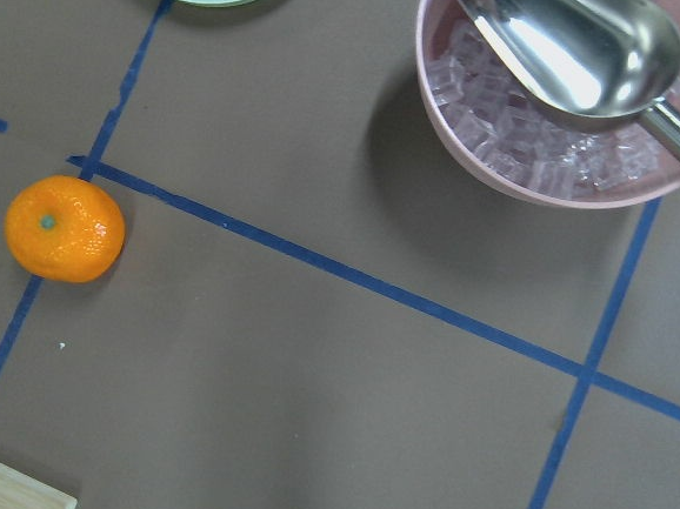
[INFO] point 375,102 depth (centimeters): 41.7
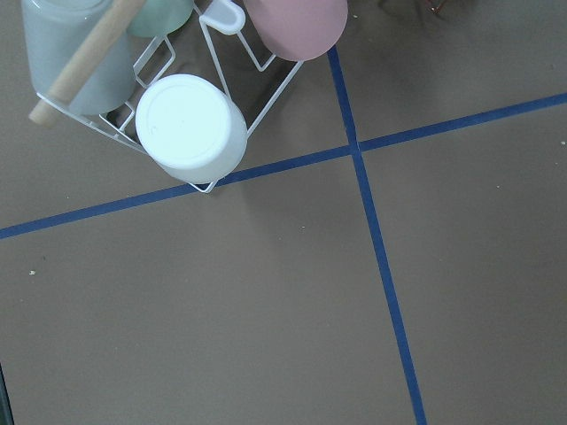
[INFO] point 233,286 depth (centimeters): 41.0
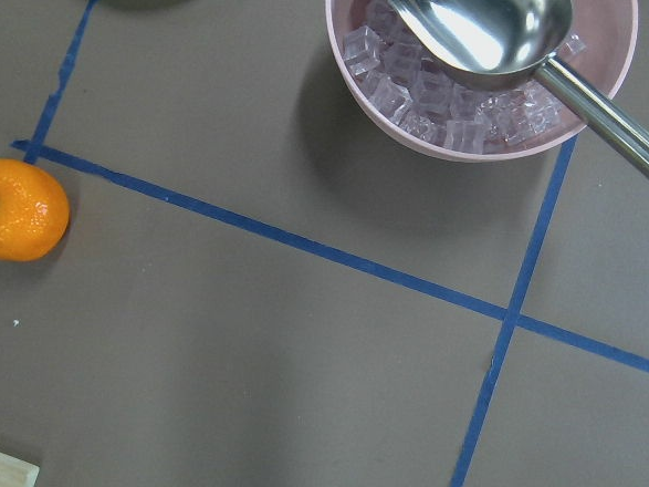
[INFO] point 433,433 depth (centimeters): 39.5
